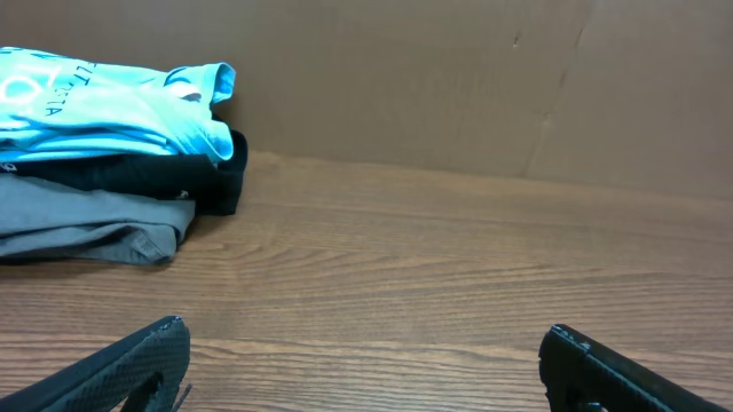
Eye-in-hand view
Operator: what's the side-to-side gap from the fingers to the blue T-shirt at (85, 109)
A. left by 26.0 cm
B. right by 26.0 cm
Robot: A. left by 26.0 cm
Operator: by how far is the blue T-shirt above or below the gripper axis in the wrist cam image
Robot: up by 0.4 cm
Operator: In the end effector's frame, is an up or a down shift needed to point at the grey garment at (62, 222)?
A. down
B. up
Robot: A. down
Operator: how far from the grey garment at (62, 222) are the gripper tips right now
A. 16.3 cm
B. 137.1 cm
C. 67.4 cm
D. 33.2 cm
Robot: D. 33.2 cm
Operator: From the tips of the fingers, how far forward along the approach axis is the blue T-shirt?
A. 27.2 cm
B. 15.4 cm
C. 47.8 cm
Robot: A. 27.2 cm
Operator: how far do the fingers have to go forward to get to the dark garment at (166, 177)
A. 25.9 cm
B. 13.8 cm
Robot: A. 25.9 cm
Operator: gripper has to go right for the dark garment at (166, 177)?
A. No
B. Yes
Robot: A. No
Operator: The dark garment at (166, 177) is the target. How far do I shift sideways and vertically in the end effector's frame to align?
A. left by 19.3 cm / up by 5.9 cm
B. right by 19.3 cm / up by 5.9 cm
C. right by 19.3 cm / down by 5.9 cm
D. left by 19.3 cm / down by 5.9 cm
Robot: D. left by 19.3 cm / down by 5.9 cm
